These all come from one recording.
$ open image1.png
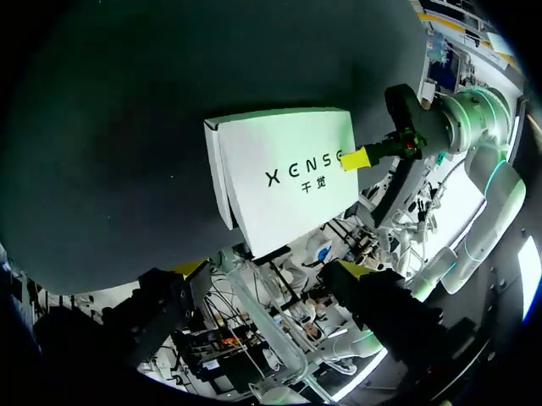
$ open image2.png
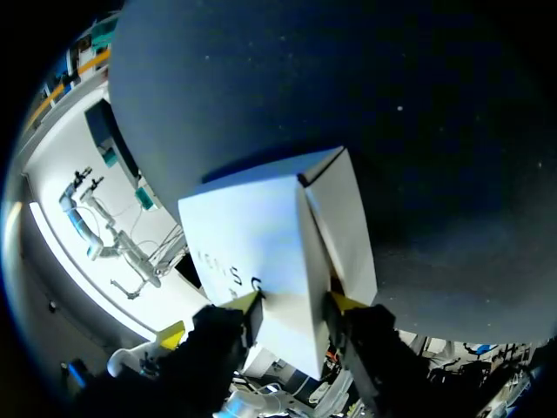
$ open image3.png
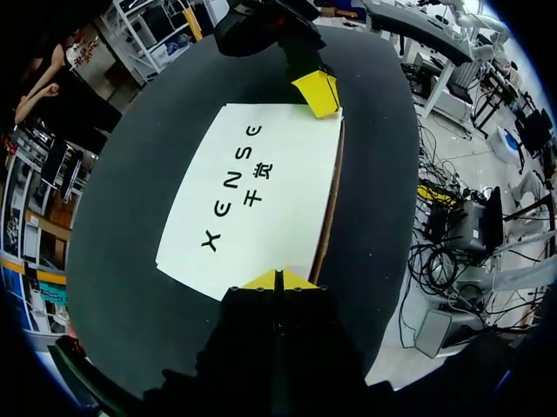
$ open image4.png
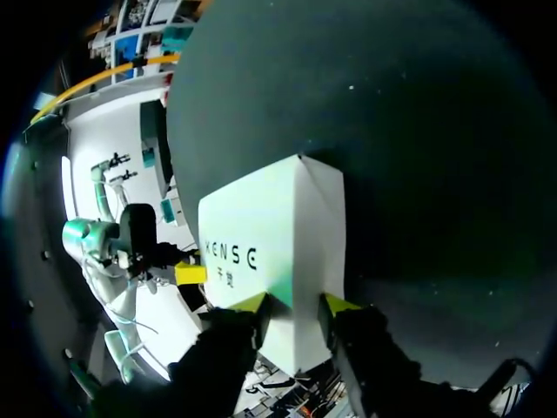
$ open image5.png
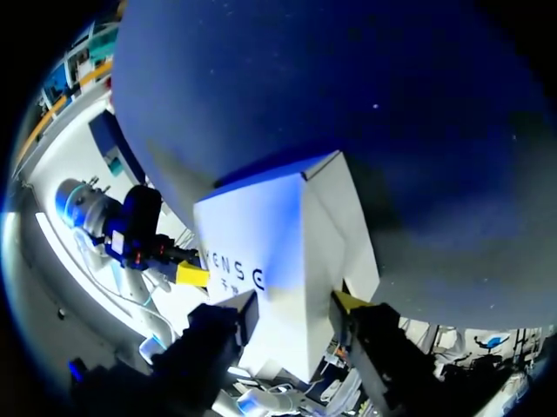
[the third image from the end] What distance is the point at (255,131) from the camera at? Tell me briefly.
Its depth is about 15.5 cm.
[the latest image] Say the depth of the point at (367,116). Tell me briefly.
Its depth is about 7.5 cm.
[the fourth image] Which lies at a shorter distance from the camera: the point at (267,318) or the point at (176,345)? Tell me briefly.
Pretty sure it's the point at (267,318).
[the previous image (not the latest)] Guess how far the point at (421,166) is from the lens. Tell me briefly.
Depth: 7.9 cm.
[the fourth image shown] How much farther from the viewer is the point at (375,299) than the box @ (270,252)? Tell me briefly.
Close to 3.2 cm.
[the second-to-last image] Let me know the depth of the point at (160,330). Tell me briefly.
213.5 cm or so.
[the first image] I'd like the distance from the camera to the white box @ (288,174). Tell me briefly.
18.7 cm, roughly.
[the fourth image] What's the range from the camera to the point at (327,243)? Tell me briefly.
The depth is 10.1 cm.
